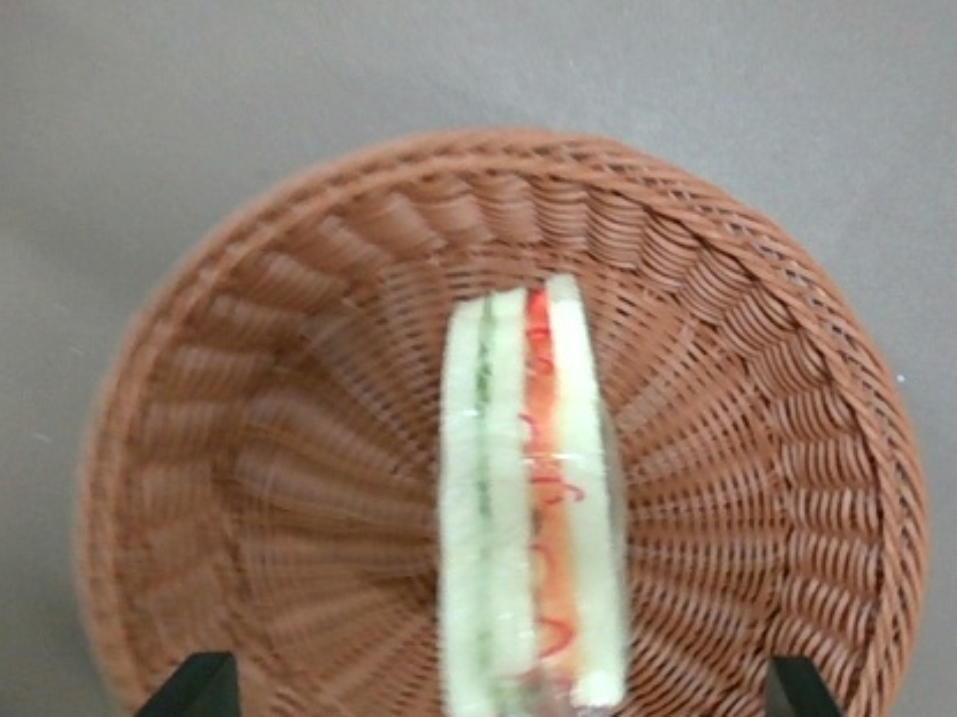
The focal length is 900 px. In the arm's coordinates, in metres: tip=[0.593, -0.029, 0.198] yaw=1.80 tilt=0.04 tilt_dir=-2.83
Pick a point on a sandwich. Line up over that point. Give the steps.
Sandwich: pixel (531, 487)
Spot straight below the gripper: (532, 528)
Offset right in the picture ≈ 0.000 m
Offset up in the picture ≈ 0.009 m
Picture right, in the arm's axes = (cos(yaw), sin(yaw)) = (cos(1.80), sin(1.80)) = (-0.227, 0.974)
Picture up, in the arm's axes = (-sin(yaw), cos(yaw)) = (-0.974, -0.227)
Move = offset right * picture right + offset up * picture up = 0.000 * (-0.227, 0.974) + 0.009 * (-0.974, -0.227) = (-0.009, -0.002) m
Target = tip + move = (0.593, -0.029) + (-0.009, -0.002) = (0.584, -0.031) m
Distance to move = sqrt((-0.009)^2 + (-0.002)^2) = 0.009 m
Already lined up (within 0.02 m)? 0.009 < 0.02, so yes
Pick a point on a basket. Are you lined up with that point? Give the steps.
Basket: pixel (778, 349)
Spot straight below the gripper: (532, 528)
Offset right in the picture ≈ 0.085 m
Offset up in the picture ≈ 0.043 m
Picture right, in the arm's axes = (cos(yaw), sin(yaw)) = (cos(1.80), sin(1.80)) = (-0.227, 0.974)
Picture up, in the arm's axes = (-sin(yaw), cos(yaw)) = (-0.974, -0.227)
Move = offset right * picture right + offset up * picture up = 0.085 * (-0.227, 0.974) + 0.043 * (-0.974, -0.227) = (-0.061, 0.073) m
Target = tip + move = (0.593, -0.029) + (-0.061, 0.073) = (0.532, 0.044) m
Distance to move = sqrt((-0.061)^2 + 0.073^2) = 0.095 m
Lined up (within 0.02 m)? 0.095 >= 0.02, so no
